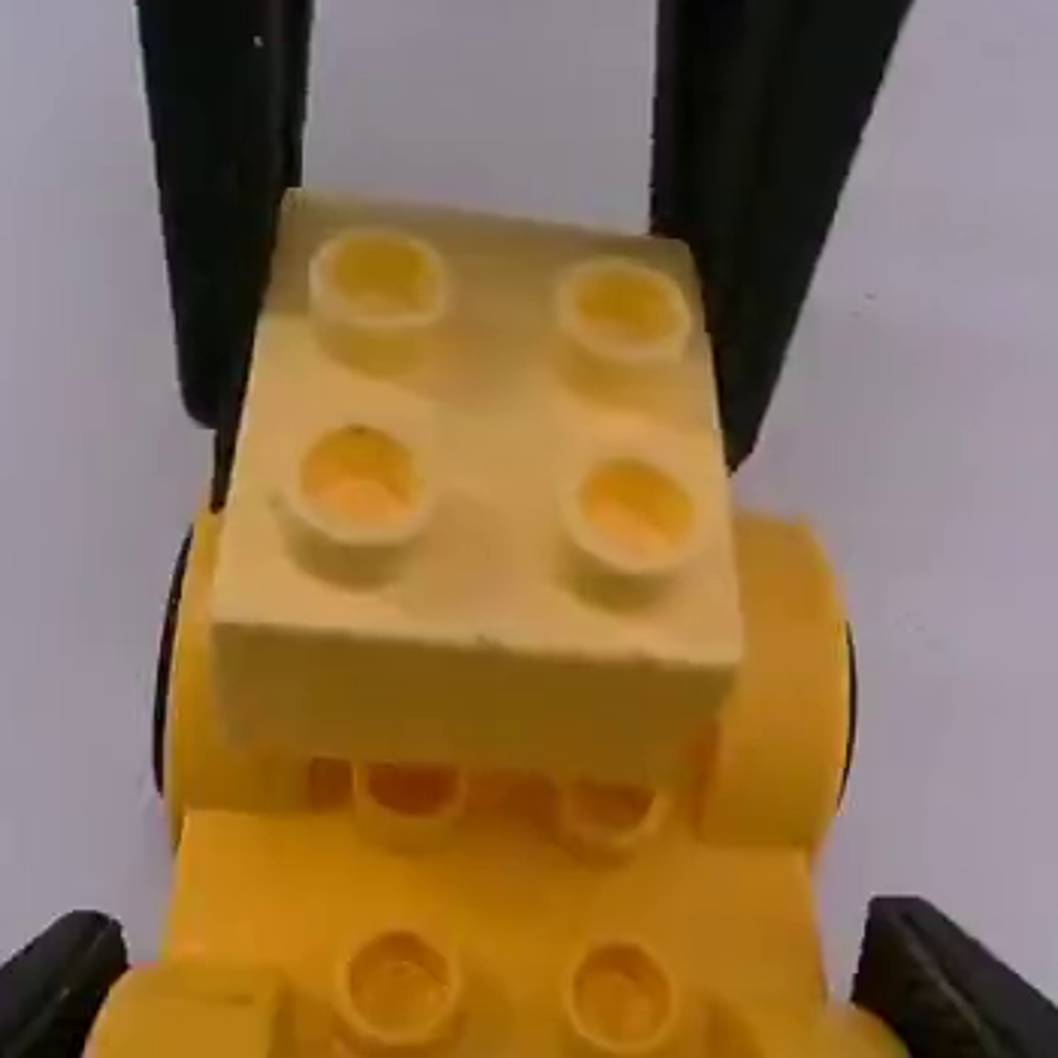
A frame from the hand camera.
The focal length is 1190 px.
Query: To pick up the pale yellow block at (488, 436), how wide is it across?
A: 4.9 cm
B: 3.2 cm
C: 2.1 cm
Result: B: 3.2 cm
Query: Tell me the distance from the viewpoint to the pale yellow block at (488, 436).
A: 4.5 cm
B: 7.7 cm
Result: B: 7.7 cm
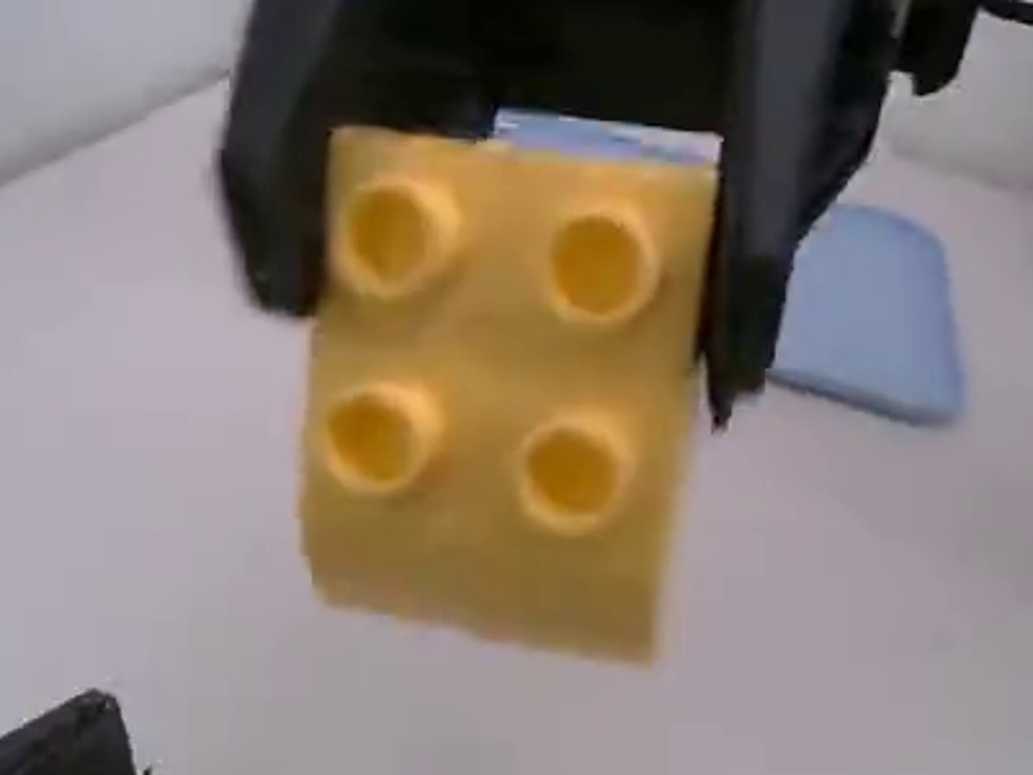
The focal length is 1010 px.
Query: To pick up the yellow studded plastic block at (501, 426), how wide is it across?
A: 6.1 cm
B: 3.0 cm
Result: B: 3.0 cm
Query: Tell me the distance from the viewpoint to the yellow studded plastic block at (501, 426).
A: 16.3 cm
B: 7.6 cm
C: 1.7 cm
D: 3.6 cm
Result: B: 7.6 cm
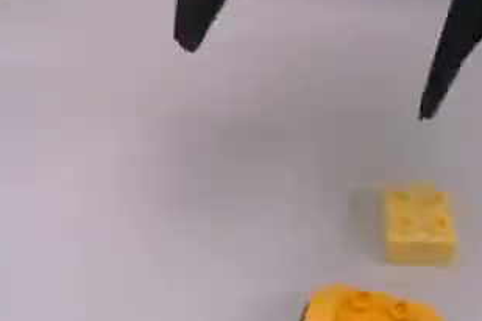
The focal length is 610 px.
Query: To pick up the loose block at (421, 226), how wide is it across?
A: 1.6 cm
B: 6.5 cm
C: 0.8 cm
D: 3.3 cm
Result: D: 3.3 cm
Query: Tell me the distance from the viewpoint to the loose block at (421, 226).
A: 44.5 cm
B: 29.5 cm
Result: B: 29.5 cm
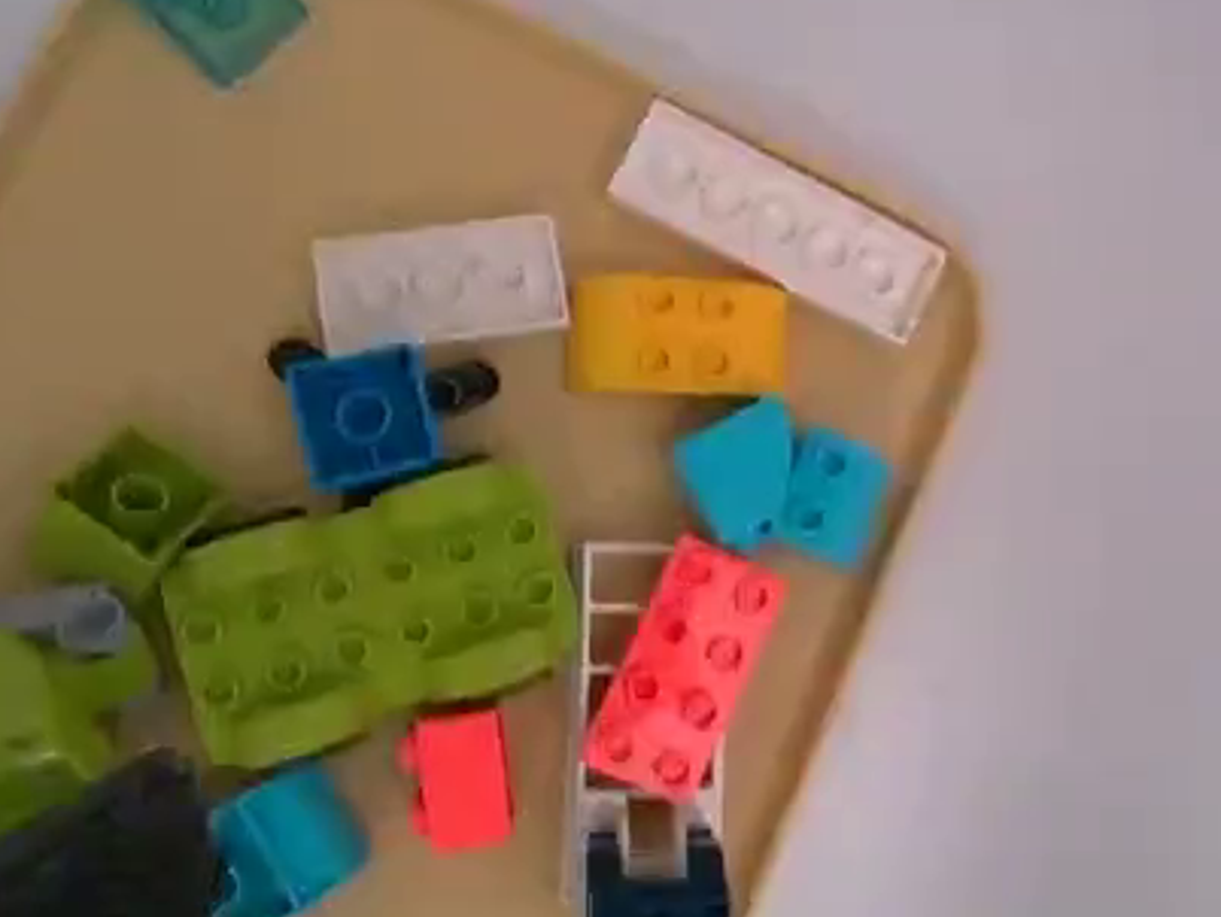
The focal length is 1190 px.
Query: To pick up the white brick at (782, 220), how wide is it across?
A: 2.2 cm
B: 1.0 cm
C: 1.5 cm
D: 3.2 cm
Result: D: 3.2 cm
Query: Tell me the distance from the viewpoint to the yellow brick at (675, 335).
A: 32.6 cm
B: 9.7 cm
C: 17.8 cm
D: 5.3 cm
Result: A: 32.6 cm
